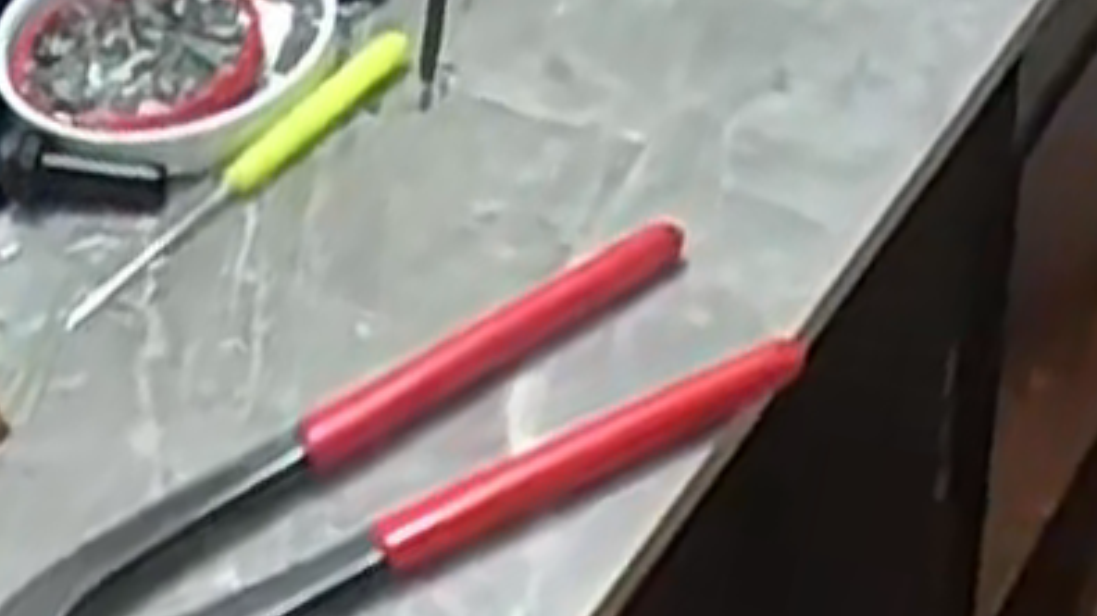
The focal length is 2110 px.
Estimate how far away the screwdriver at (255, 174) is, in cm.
52.5
